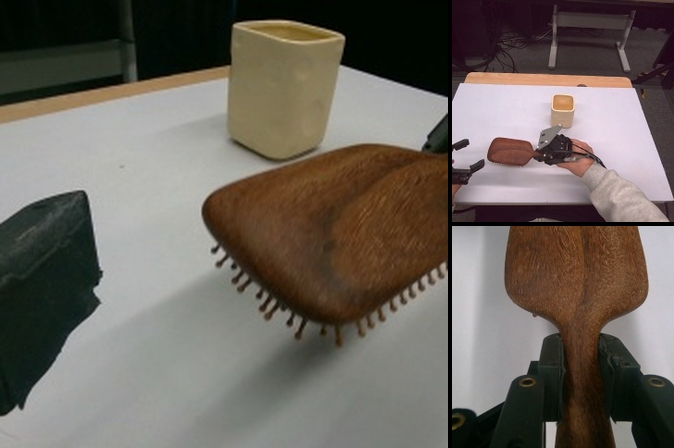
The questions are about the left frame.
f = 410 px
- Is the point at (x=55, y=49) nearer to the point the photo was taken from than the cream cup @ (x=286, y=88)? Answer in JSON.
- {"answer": false}
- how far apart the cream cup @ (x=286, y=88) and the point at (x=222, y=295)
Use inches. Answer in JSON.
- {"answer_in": 7.5}
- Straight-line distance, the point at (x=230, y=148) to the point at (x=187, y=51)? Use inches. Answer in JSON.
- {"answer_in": 90.1}
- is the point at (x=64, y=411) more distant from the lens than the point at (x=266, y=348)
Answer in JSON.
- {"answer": false}
